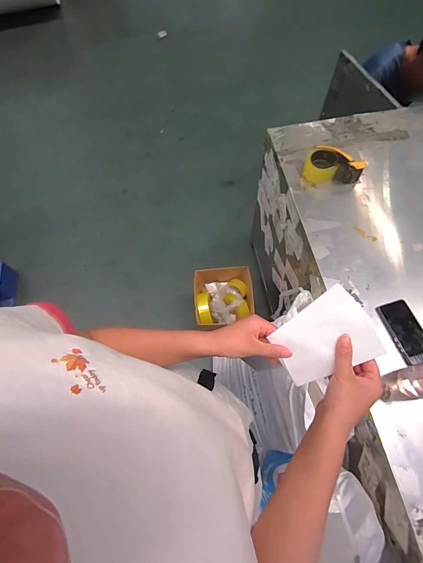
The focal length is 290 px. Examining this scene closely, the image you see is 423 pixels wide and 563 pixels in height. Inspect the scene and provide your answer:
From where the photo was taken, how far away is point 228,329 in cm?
44.6

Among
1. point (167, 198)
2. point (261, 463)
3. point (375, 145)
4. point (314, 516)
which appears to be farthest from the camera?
point (167, 198)

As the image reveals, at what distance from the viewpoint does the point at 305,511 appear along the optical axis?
0.35 metres

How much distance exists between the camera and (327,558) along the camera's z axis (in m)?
0.81

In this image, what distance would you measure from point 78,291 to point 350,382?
1749 mm

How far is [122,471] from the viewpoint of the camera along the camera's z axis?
0.23 metres

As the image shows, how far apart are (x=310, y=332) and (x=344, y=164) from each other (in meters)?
0.77

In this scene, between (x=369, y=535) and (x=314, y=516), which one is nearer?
(x=314, y=516)

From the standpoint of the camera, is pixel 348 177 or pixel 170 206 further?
pixel 170 206

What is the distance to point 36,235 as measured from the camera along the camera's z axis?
80.77 inches

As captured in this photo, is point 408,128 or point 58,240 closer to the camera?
point 408,128

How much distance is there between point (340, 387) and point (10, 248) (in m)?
2.24

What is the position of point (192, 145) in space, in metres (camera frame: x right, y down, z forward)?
(-0.155, -1.083, 2.344)

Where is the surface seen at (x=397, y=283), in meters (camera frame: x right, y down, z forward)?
(0.523, 0.004, 0.839)

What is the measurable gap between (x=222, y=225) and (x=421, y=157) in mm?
1167

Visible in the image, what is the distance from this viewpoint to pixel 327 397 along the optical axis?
38.6cm

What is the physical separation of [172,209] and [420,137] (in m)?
1.49

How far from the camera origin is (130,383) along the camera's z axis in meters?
0.29

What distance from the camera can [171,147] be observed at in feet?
7.76

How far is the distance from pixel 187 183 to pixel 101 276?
951mm

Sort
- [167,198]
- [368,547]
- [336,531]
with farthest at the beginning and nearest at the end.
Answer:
[167,198] > [336,531] > [368,547]

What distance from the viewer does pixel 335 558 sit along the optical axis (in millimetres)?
787

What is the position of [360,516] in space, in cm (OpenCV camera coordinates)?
(39.1, 61.6, 77.6)
